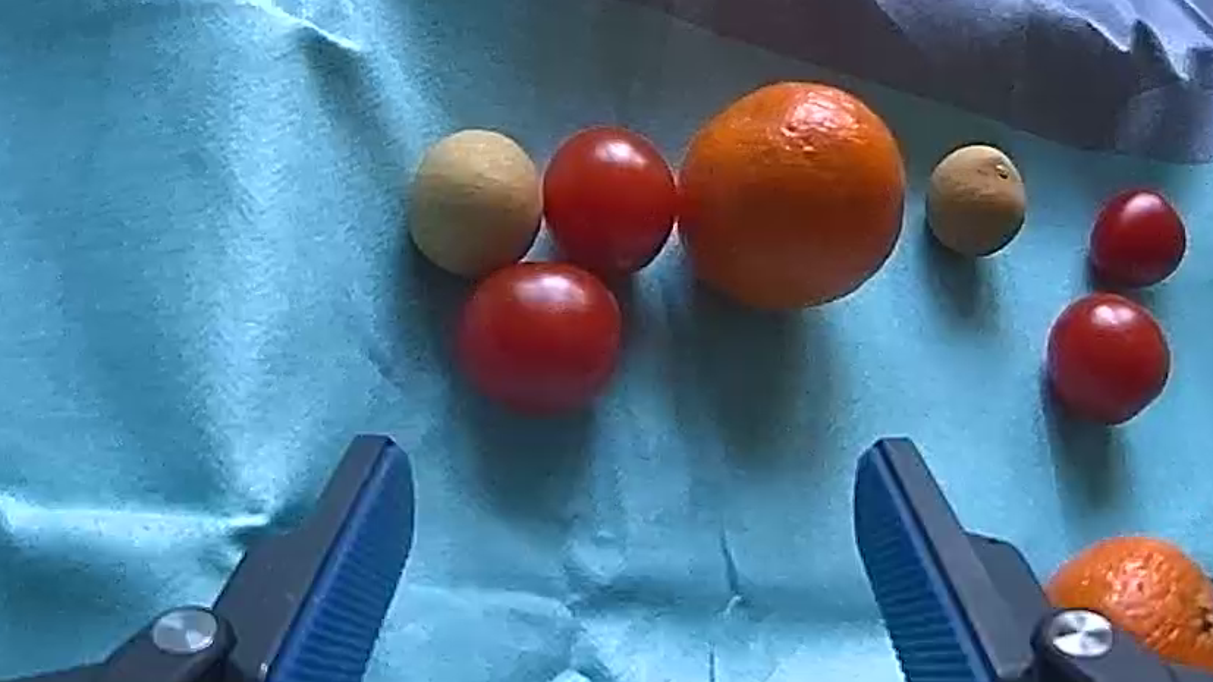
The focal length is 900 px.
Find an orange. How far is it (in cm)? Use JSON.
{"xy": [792, 179], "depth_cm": 16.0}
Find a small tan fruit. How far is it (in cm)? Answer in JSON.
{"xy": [973, 192], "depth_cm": 20.5}
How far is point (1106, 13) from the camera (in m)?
0.250
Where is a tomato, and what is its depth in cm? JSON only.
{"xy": [540, 324], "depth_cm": 15.0}
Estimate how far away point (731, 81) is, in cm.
20.6
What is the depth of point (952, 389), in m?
0.197
